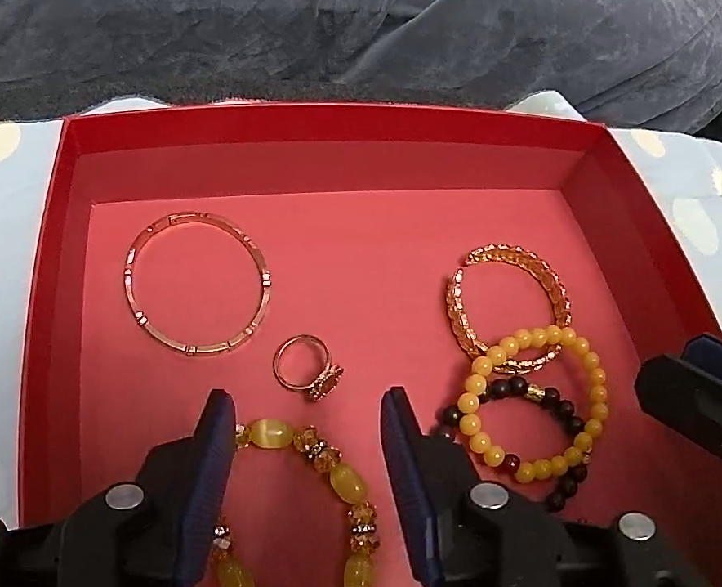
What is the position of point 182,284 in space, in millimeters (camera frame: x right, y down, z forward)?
(-67, -3, 180)

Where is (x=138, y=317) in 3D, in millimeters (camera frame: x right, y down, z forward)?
(-79, 9, 166)

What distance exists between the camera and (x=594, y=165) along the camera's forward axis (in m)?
0.228

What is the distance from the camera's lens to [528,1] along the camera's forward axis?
2.111 feet

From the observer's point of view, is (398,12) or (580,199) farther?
(398,12)

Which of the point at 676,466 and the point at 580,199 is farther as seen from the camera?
the point at 580,199

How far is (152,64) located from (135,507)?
0.659 m

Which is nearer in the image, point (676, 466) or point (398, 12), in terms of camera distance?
point (676, 466)

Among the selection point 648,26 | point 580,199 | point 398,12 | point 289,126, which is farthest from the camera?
point 648,26

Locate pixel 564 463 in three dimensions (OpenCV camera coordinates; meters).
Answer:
(0.077, 0.063, 0.170)

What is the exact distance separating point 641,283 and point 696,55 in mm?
920

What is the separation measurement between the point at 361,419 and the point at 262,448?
1.39 inches

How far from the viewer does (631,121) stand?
2.841 feet

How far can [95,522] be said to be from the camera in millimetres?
65

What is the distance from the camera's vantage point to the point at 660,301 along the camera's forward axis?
19.7 centimetres

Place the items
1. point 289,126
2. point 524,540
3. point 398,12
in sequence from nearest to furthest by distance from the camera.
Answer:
point 524,540 < point 289,126 < point 398,12

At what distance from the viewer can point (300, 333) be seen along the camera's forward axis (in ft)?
0.596

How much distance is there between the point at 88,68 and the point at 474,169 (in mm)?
575

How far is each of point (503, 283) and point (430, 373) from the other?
5.8 centimetres

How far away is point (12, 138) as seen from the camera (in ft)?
0.646

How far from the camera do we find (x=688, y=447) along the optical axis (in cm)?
18.2

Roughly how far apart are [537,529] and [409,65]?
0.726m

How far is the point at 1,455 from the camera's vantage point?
0.429 ft
